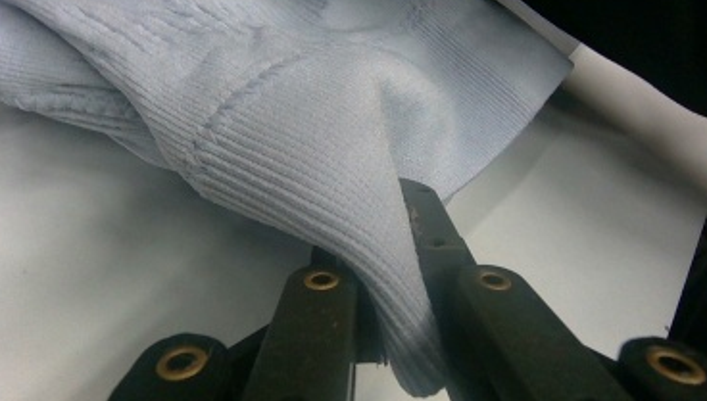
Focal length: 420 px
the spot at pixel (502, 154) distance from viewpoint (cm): 19
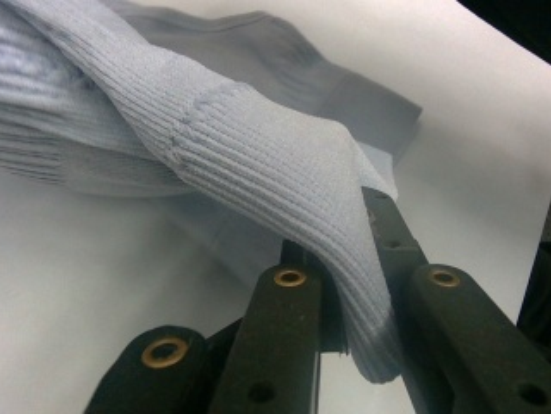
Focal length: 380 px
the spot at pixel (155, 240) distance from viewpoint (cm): 20
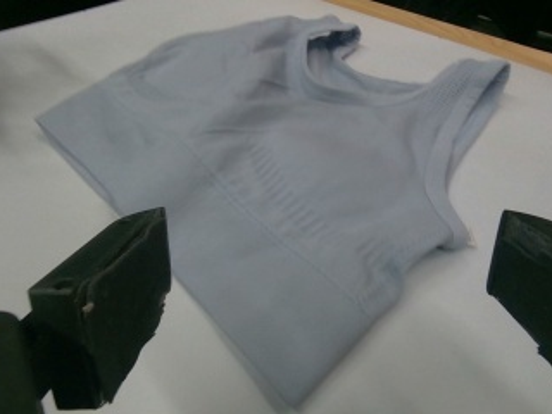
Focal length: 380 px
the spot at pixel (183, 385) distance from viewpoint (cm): 18
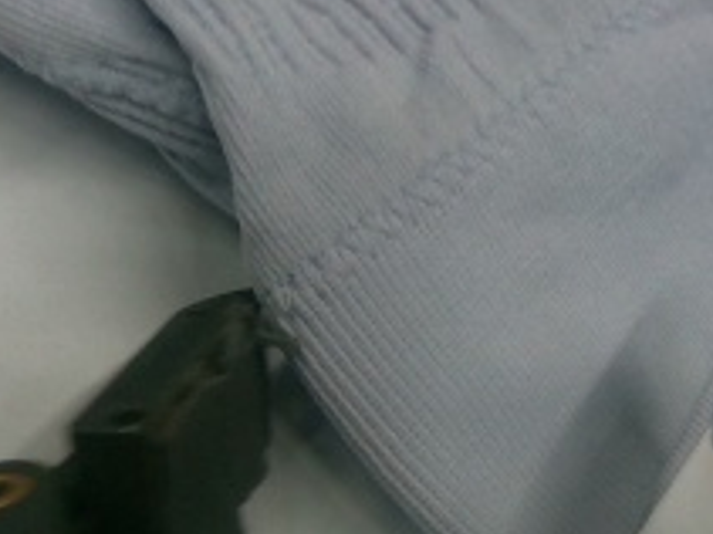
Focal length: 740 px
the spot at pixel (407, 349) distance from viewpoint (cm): 9
